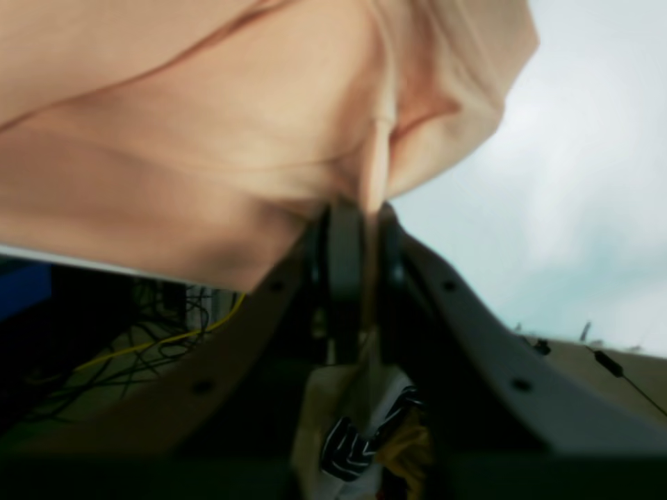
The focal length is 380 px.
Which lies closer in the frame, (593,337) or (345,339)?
(345,339)

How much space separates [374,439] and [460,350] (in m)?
0.671

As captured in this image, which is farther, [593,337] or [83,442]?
[593,337]

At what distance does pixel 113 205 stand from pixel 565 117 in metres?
0.148

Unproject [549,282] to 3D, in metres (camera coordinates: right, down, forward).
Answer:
(0.079, 0.012, 0.134)

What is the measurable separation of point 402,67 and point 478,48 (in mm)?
22

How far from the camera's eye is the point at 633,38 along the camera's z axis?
0.358ft

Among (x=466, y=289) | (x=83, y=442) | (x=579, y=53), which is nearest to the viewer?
(x=83, y=442)

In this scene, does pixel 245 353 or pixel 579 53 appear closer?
pixel 245 353

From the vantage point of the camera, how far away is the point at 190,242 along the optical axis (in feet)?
0.423

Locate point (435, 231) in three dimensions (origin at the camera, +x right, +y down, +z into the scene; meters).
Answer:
(0.035, -0.006, 0.129)

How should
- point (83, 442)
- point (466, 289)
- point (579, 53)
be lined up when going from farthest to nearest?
point (579, 53) > point (466, 289) > point (83, 442)

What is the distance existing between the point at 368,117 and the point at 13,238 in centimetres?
12.0

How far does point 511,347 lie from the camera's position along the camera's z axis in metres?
0.064

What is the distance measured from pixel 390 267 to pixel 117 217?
0.093 metres

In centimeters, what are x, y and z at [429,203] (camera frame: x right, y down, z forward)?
(3.2, -1.5, 12.5)

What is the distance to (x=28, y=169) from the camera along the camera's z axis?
0.411 ft

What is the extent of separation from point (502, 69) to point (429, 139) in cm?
3.0

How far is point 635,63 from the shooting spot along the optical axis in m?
0.111

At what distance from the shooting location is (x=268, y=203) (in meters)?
0.126

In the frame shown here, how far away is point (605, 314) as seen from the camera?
0.138 m

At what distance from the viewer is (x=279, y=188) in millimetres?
125

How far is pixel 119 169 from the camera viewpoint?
4.91 inches
